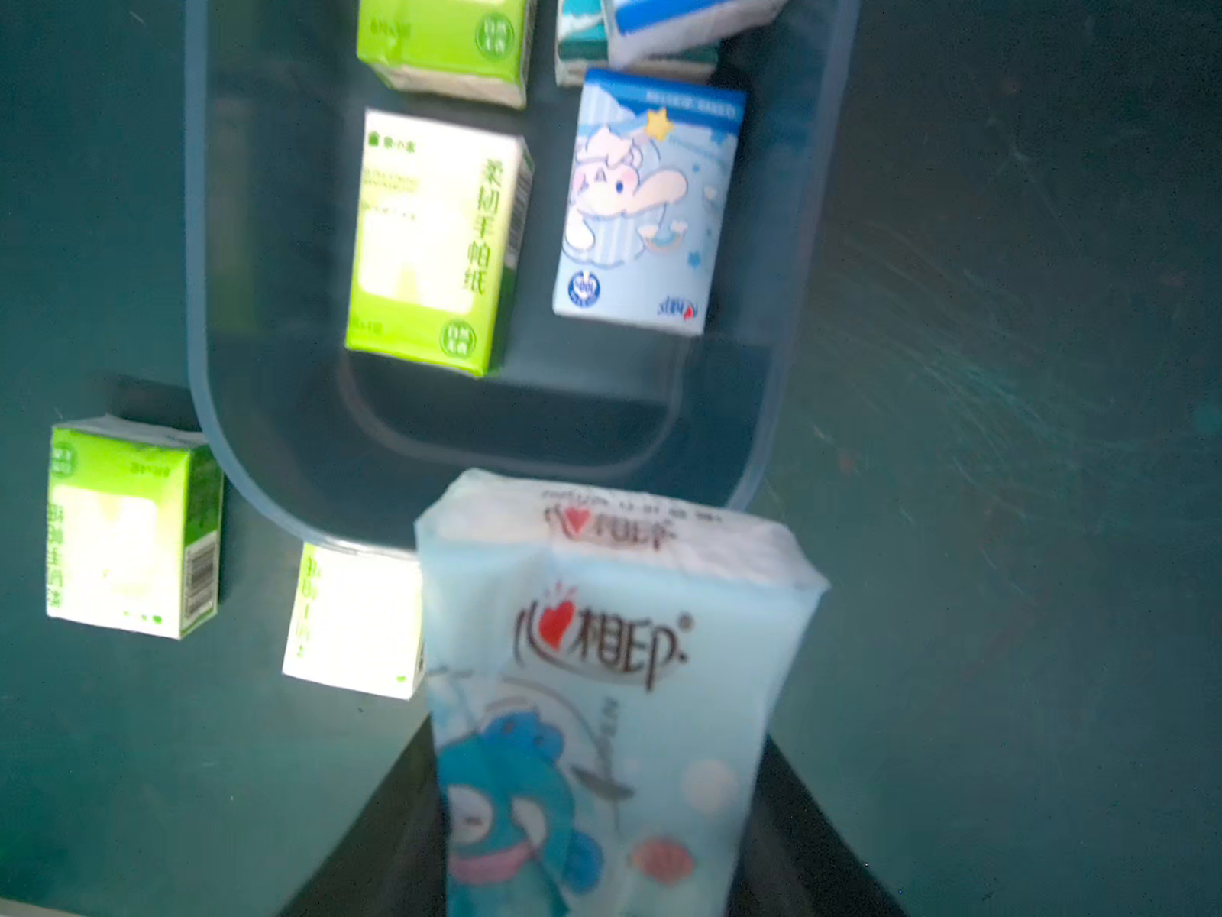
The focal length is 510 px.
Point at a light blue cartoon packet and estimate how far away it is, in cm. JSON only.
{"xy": [617, 613], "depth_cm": 6.3}
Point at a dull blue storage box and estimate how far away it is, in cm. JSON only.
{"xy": [638, 415], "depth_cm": 20.3}
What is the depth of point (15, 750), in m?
0.24
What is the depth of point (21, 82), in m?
0.19
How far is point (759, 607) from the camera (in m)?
0.06
